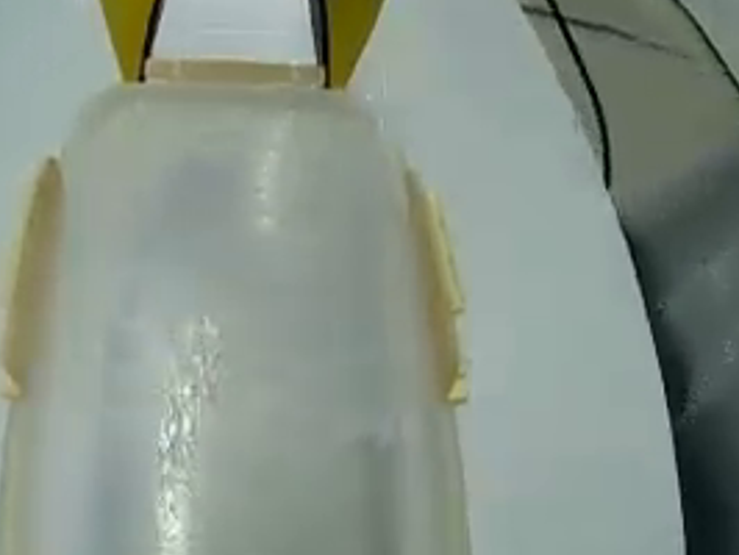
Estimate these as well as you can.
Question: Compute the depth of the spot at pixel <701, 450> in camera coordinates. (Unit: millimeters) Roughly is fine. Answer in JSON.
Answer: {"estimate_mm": 269}

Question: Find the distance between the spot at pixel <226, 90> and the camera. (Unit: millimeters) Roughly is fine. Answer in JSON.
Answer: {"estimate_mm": 192}

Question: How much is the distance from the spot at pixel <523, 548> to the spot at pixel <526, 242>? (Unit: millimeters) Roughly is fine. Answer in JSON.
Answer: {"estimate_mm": 145}

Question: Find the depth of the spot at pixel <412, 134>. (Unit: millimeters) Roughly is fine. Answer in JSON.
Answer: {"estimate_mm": 317}

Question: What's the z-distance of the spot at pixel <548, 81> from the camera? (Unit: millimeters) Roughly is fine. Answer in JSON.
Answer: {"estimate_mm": 373}

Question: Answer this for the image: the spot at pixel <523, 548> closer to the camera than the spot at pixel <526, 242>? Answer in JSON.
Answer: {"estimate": true}

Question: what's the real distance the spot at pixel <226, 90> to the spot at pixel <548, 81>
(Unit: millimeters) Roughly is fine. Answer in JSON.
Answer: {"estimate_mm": 258}

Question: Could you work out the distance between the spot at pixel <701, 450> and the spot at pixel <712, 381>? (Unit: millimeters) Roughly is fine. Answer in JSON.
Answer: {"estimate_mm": 36}

